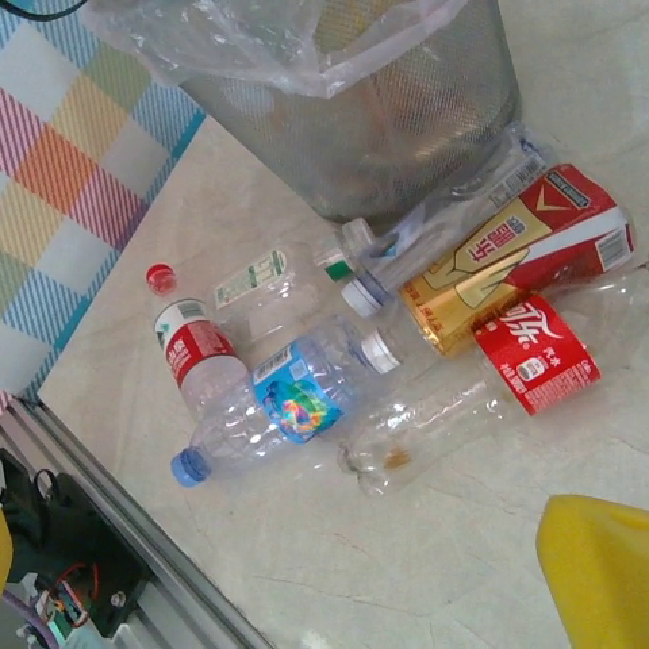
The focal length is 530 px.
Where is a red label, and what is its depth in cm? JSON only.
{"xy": [532, 348], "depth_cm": 30.2}
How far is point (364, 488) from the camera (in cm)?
39.1
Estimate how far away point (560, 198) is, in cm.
32.6
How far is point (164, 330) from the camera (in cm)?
51.7
